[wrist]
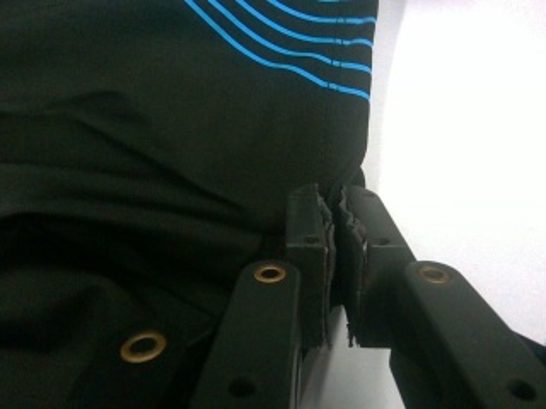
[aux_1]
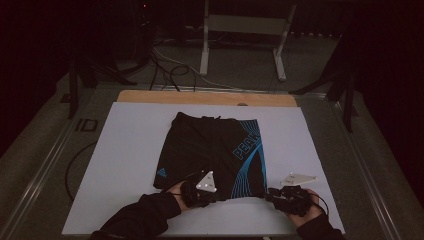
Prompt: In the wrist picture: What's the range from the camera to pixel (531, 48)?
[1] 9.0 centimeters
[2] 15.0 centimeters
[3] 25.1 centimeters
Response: 2

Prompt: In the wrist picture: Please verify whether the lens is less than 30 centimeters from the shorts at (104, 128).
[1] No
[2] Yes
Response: 2

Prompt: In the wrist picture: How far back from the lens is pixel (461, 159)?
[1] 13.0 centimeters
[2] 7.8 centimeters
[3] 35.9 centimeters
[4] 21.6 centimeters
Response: 1

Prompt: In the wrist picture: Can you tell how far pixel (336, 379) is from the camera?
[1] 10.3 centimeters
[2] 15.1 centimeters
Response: 1

